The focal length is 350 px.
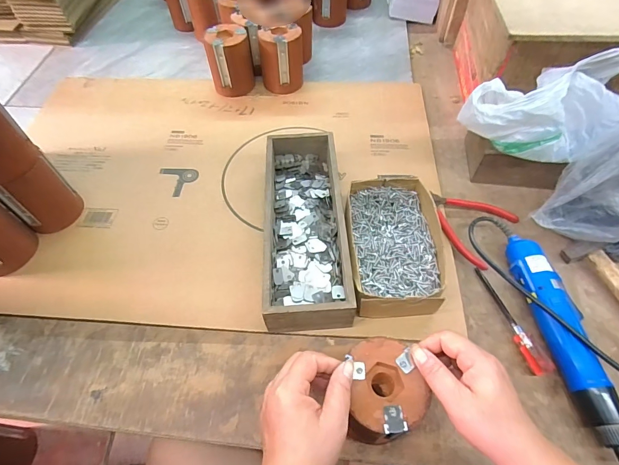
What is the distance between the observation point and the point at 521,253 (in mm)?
452

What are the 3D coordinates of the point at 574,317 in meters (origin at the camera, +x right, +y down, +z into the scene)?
(0.302, 0.096, 0.407)

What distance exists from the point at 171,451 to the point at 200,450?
0.04m

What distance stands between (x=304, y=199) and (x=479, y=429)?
0.34m

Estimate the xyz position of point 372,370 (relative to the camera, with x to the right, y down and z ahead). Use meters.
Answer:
(0.057, 0.125, 0.321)

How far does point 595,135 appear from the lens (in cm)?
46.2

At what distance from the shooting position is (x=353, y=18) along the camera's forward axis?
85.0 cm

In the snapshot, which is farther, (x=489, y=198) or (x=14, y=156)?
(x=489, y=198)

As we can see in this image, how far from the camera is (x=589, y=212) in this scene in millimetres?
443

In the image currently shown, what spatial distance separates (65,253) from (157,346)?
0.657 feet

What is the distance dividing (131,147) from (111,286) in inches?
10.47

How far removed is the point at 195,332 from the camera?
43.5 centimetres

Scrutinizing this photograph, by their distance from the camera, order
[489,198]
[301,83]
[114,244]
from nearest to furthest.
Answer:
[114,244] → [489,198] → [301,83]

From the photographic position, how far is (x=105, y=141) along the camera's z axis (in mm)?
620

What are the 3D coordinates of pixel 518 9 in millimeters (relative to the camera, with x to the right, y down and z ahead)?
(269, -286, 457)

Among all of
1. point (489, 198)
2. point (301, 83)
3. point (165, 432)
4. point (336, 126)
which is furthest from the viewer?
point (301, 83)

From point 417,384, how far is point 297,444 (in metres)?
0.12

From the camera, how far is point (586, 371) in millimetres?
371

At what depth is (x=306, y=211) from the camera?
500mm

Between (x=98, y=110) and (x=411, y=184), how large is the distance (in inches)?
23.52

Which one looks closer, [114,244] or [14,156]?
[14,156]

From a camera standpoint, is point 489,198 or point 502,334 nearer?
point 502,334

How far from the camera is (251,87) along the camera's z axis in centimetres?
69.5
